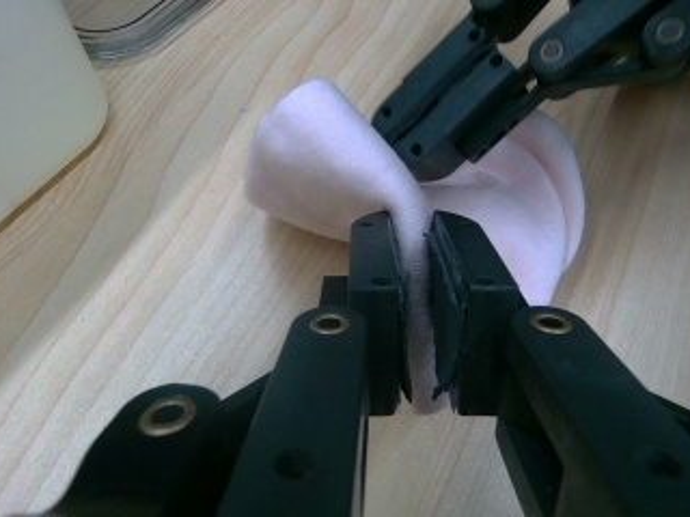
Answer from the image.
How much greater is the camera distance to the surface at (270,283) than to the surface at (594,457)? Answer in a sentence.
I'd say 10.3 centimeters.
what is distance of the surface at (83,283) to the camera
Answer in a sentence.
I'd estimate 15.2 centimeters.
How far back from the lens is the surface at (583,26)? Tell me briefly.
About 9.7 centimeters.
Report the depth value at the surface at (175,179). Answer in a sentence.
It's 17.1 centimeters away.
Estimate how far from the lens the surface at (438,164) is. Answer in a sentence.
Its depth is about 11.8 centimeters.
Tell me how far into the scene the surface at (264,225) sits, measured from the camera. Tell me briefly.
Looks like 16.1 centimeters.
